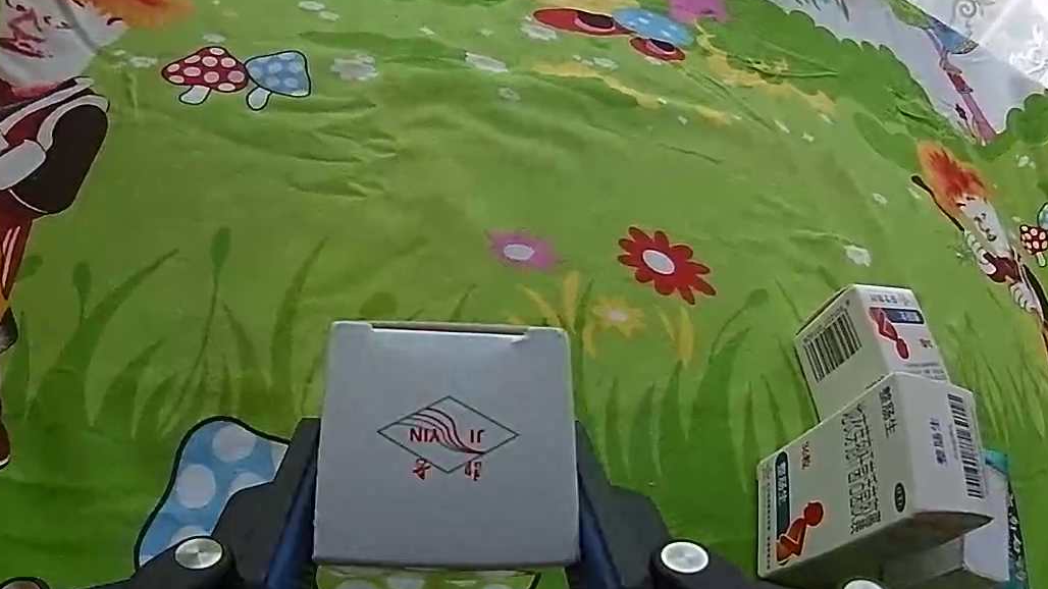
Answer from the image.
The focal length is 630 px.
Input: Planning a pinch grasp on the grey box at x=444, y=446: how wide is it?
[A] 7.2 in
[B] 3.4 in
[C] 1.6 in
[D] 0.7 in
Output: [C] 1.6 in
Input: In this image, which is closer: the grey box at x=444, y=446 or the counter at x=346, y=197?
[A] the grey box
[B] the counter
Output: [A] the grey box
